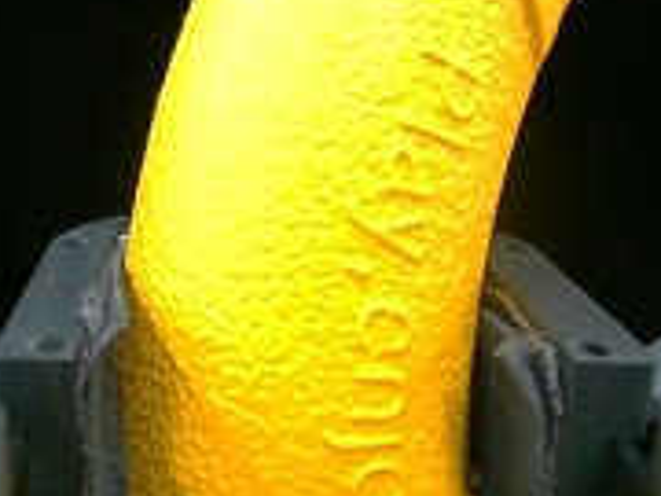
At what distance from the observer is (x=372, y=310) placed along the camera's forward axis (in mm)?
79

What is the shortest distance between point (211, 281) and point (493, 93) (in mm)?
33

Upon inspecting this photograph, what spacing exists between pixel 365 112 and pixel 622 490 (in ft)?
0.139

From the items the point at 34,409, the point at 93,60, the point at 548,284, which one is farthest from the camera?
the point at 93,60

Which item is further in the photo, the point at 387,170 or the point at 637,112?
the point at 637,112

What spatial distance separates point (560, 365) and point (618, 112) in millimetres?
1284

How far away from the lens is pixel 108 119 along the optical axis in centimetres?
106.5

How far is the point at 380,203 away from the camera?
7.8 centimetres

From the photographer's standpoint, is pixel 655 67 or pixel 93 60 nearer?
pixel 93 60

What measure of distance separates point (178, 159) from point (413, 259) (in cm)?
2.6

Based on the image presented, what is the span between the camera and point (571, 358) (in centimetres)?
7.8

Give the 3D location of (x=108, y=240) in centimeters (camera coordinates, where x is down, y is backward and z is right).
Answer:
(-0.1, -9.5, -2.7)

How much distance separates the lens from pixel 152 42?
1.041 meters

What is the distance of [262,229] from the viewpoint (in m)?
0.077

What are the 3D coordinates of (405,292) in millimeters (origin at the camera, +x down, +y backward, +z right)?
(4, -80, 7)

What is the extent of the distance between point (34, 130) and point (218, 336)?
105.6cm

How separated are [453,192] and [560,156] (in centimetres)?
125.7

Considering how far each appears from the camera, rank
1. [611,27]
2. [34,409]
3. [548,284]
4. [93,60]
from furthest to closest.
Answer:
1. [611,27]
2. [93,60]
3. [548,284]
4. [34,409]

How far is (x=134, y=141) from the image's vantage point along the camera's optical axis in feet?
3.566

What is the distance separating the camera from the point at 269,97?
7.7 centimetres

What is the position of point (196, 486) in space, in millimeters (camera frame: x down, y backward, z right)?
(25, -81, -14)

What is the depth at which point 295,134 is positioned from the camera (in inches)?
3.01

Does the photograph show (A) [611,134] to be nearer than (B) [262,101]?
No
